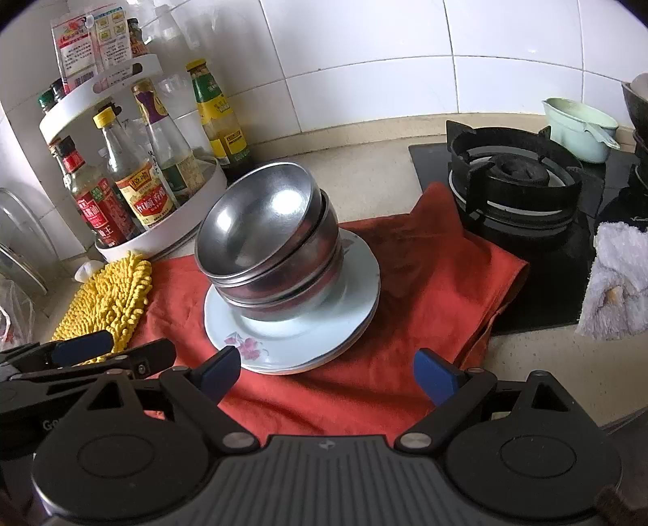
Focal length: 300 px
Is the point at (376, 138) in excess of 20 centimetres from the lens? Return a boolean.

true

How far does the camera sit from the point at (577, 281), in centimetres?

Estimated at 23.1 centimetres.

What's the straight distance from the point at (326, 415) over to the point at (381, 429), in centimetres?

Just about 4.3 centimetres.

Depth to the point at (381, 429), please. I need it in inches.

About 7.7 inches from the camera.

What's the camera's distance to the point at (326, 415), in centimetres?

Close to 21.4 centimetres.

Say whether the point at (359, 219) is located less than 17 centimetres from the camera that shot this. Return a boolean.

false

